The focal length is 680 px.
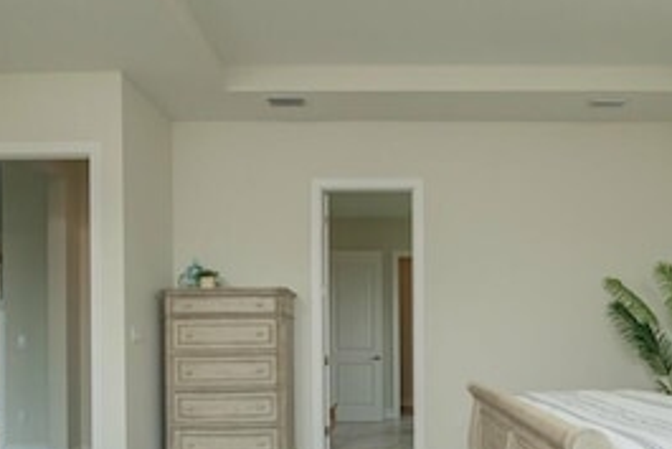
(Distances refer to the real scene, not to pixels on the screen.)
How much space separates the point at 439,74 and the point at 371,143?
32.6 inches

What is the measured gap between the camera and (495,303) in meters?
5.01

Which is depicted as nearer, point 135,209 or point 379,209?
point 135,209

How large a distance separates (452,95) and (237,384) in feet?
7.95

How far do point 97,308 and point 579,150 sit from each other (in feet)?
11.6

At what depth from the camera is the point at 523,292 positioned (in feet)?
16.4

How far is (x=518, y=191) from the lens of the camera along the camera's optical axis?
5.12m

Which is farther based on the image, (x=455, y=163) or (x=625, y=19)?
(x=455, y=163)

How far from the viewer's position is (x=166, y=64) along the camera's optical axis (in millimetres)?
4414

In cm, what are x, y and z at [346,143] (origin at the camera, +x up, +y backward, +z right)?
(57, -527, 11)

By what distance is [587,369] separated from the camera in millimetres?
4844

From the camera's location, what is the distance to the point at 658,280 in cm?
488

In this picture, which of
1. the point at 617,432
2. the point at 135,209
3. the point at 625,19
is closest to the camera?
the point at 617,432

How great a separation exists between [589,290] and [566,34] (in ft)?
6.17

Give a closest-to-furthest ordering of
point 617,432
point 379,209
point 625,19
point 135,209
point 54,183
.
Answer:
point 617,432
point 625,19
point 135,209
point 54,183
point 379,209

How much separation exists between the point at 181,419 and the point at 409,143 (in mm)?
2571

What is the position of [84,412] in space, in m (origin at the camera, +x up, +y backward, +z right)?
(-1.64, -5.97, -2.12)

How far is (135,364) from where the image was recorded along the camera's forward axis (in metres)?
4.43

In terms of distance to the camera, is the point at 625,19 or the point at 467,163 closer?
the point at 625,19

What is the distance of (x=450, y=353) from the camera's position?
4984mm

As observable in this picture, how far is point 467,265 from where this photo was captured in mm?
5081

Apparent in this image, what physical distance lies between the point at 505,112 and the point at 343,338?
415cm

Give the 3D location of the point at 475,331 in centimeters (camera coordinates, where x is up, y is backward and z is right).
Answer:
(-81, -499, 107)
